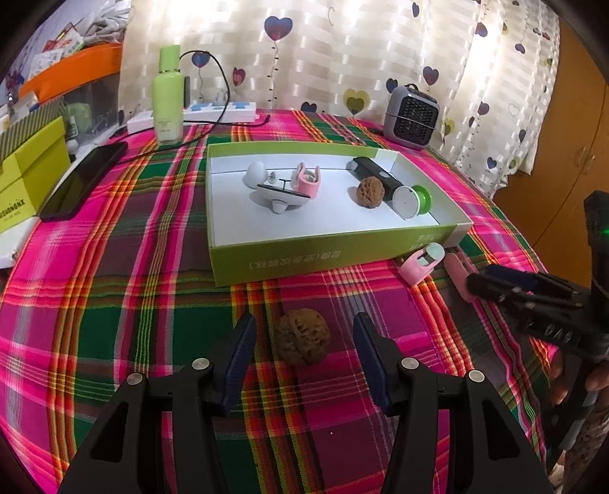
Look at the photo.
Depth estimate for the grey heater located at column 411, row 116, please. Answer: Roughly 38 cm from the viewpoint.
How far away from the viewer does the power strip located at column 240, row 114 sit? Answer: That's 35 cm.
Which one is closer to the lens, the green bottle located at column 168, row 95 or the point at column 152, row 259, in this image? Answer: The point at column 152, row 259, it seems.
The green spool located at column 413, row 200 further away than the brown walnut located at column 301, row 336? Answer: yes
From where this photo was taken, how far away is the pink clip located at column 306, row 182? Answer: Somewhere near 21 cm.
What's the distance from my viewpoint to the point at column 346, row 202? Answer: Its depth is about 23 cm.
